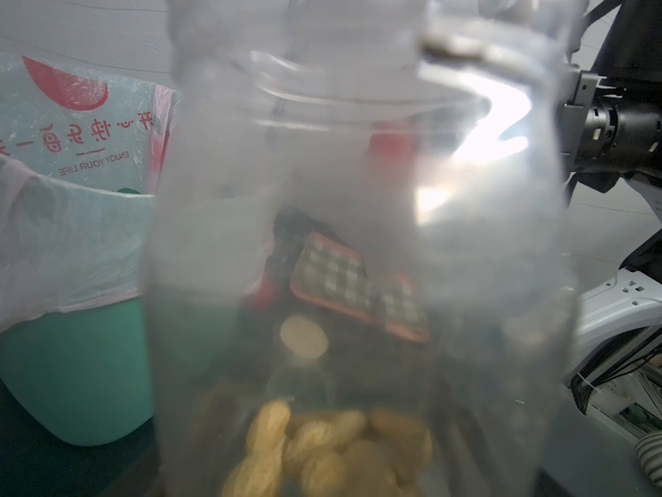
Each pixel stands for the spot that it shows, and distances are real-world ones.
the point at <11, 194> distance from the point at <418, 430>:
26.3 centimeters
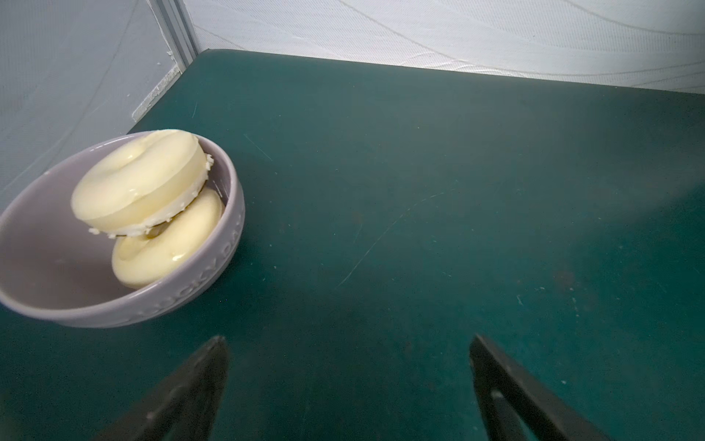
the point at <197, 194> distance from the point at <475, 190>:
22.1 centimeters
